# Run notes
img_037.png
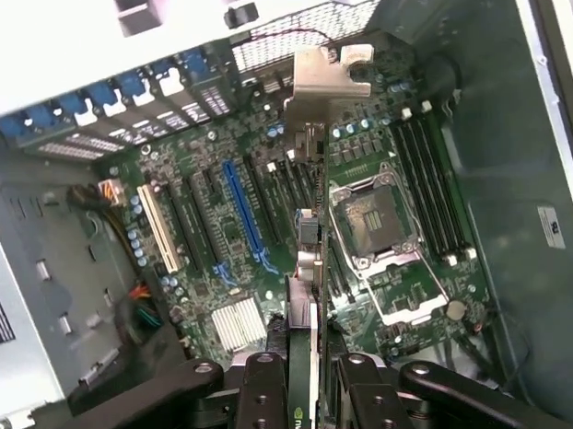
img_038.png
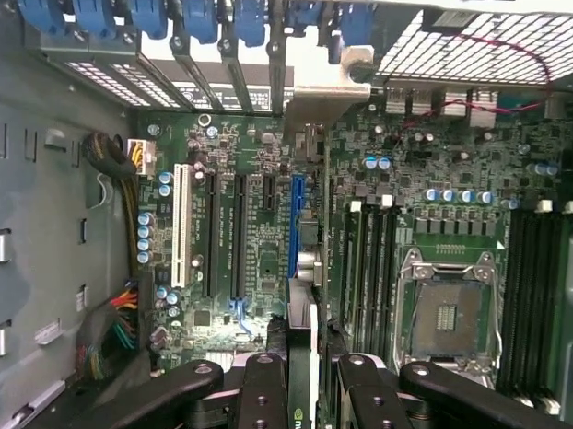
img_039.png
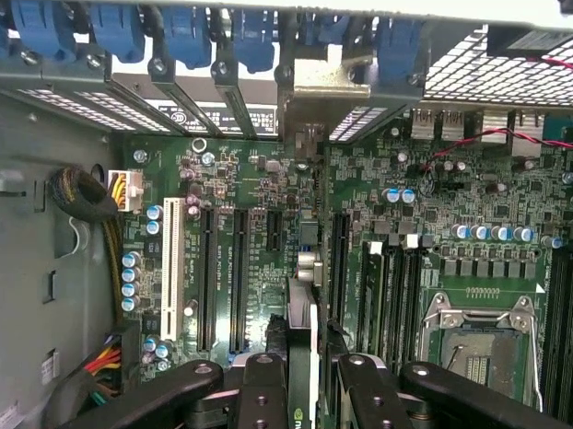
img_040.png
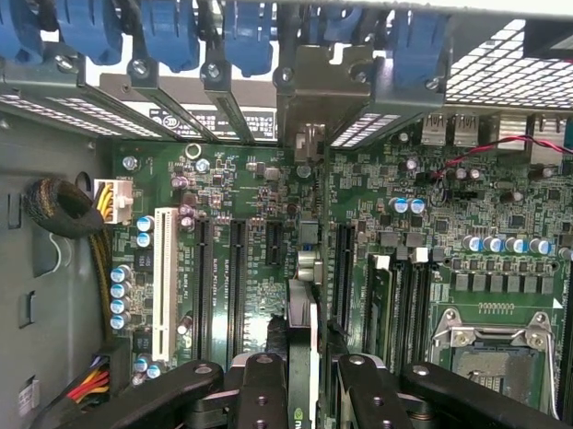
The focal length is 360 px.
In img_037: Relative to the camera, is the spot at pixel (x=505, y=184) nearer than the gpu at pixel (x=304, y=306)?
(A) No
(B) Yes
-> (A) No
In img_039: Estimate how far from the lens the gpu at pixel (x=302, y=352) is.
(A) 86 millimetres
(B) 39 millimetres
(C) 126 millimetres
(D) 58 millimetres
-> (C) 126 millimetres
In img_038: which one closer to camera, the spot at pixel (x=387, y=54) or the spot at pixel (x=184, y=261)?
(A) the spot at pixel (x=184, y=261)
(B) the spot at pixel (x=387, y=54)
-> (B) the spot at pixel (x=387, y=54)
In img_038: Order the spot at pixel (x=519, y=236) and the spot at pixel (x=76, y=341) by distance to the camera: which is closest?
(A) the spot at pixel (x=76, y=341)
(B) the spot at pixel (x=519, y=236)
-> (A) the spot at pixel (x=76, y=341)
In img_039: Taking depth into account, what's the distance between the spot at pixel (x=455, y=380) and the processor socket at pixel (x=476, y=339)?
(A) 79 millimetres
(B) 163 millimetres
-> (B) 163 millimetres
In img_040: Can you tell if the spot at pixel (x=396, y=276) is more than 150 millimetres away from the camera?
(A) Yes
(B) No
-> (A) Yes
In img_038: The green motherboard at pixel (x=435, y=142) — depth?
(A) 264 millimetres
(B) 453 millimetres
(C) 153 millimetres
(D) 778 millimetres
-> (A) 264 millimetres
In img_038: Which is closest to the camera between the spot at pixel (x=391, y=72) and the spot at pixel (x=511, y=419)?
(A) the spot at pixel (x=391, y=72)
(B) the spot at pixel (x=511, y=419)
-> (B) the spot at pixel (x=511, y=419)
